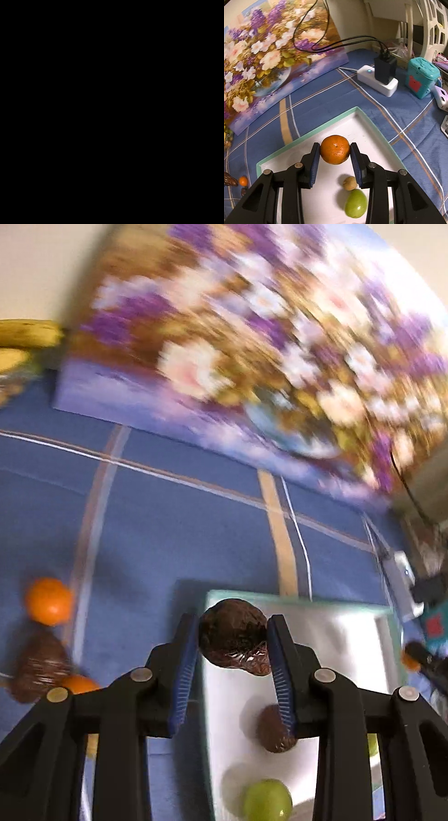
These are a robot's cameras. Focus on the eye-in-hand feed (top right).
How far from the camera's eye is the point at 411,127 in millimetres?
187

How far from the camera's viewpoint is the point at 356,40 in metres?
0.409

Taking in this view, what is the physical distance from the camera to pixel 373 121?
21.9 cm

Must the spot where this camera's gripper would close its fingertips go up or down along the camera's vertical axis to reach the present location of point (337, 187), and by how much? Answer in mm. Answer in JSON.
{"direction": "down", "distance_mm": 95}

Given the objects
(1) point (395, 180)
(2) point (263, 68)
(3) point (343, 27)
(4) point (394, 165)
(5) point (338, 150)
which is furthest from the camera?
(3) point (343, 27)

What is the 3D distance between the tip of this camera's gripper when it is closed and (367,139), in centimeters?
9.9

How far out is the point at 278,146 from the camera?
236 mm

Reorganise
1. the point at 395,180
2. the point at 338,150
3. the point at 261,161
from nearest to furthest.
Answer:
the point at 395,180, the point at 338,150, the point at 261,161

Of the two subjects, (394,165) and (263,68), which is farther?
(263,68)

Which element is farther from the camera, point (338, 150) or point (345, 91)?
point (345, 91)

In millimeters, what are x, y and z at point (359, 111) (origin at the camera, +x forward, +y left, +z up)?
(213, -48, 2)

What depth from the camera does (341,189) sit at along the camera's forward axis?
157mm

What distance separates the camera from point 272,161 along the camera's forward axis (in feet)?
0.697

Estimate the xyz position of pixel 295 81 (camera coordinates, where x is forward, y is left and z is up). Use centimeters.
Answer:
(33.9, 14.0, 10.9)

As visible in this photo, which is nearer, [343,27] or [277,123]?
[277,123]

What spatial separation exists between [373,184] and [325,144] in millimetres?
72

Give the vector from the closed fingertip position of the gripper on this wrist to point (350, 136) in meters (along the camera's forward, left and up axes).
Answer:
(0.087, -0.030, -0.007)

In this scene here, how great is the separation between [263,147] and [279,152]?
0.326ft

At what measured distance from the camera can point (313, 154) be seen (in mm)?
94

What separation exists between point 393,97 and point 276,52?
1.205 ft

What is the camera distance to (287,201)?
0.038m

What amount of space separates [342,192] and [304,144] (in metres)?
0.132

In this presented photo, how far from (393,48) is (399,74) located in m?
0.179

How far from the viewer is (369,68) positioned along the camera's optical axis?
283 millimetres

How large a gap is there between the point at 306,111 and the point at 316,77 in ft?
0.482

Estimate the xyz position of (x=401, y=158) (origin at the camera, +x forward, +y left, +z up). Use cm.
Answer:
(16.1, -12.7, -8.7)

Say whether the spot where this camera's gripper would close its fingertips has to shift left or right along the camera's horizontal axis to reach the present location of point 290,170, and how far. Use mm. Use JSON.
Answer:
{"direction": "left", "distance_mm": 33}
